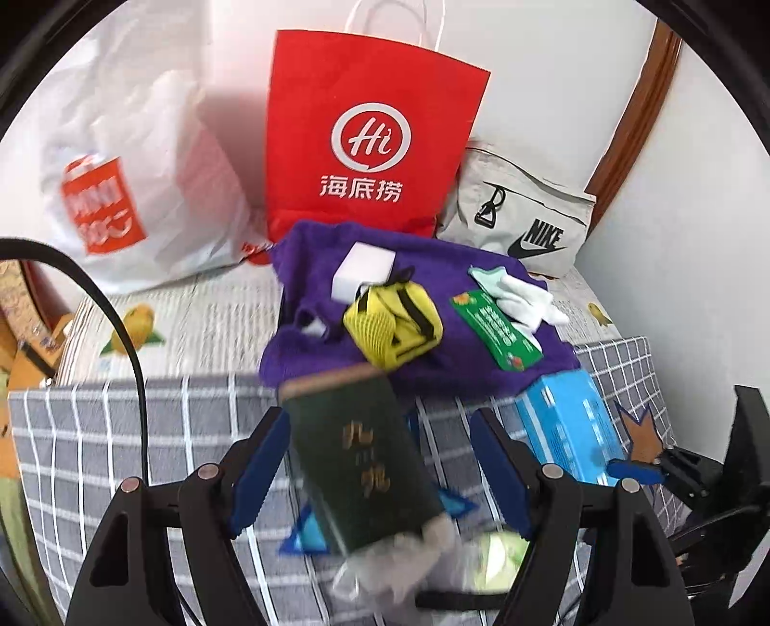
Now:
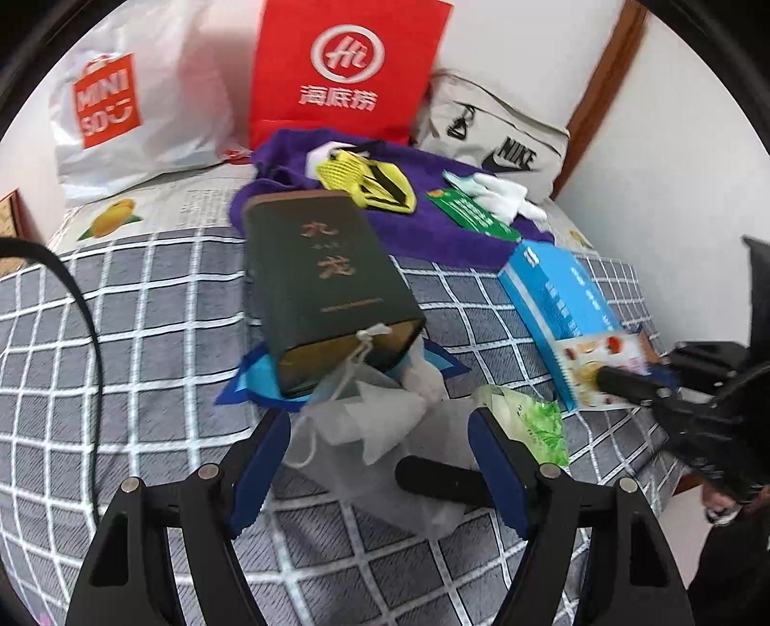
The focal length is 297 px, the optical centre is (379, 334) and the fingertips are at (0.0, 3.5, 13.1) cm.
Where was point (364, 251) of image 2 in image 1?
[397, 453]
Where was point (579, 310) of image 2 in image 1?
[581, 451]
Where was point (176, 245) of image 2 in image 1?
[210, 401]
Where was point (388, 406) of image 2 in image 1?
[412, 566]
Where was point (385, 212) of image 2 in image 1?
[414, 360]
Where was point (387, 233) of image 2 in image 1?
[415, 385]
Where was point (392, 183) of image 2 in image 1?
[421, 312]
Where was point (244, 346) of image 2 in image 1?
[294, 509]
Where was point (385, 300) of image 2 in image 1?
[415, 508]
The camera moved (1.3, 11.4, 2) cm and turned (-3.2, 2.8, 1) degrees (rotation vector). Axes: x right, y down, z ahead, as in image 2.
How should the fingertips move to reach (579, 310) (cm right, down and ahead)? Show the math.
In image 1: (581, 451)
Lens distortion: too large to triangulate
Estimated depth ≈ 20.7 cm
Right of the camera ≈ 16.7 cm
Down from the camera ≈ -2.0 cm
From the fingertips = (right, down, depth) - fingertips = (16.7, -2.0, 20.7) - (0.0, 3.5, 13.1) = (16.7, -5.5, 7.6) cm
Is that point where the fingertips would close? no
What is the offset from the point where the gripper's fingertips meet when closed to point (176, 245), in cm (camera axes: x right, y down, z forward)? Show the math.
In image 1: (210, 401)
Lens distortion: too large to triangulate
Estimated depth ≈ 18.6 cm
Right of the camera ≈ -16.1 cm
Down from the camera ≈ -7.0 cm
From the fingertips = (right, down, depth) - fingertips = (-16.1, -7.0, 18.6) - (0.0, 3.5, 13.1) = (-16.1, -10.5, 5.5) cm
Is that point where the fingertips would close? no
